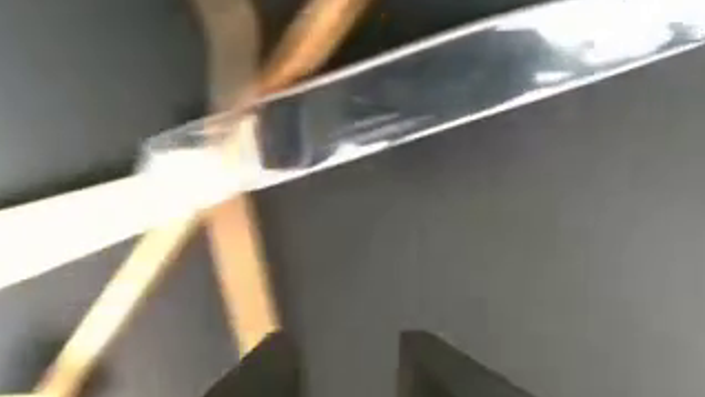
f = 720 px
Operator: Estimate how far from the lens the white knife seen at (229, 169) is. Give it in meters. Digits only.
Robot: 0.144
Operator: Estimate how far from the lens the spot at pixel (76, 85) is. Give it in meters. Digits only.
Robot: 0.140
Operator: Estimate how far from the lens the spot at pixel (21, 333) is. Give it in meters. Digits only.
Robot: 0.167
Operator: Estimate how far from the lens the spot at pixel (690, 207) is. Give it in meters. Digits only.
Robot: 0.142
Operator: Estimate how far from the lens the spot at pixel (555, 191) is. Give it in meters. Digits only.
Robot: 0.143
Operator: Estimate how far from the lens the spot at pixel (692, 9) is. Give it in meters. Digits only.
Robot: 0.127
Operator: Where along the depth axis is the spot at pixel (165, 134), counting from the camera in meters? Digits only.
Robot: 0.143
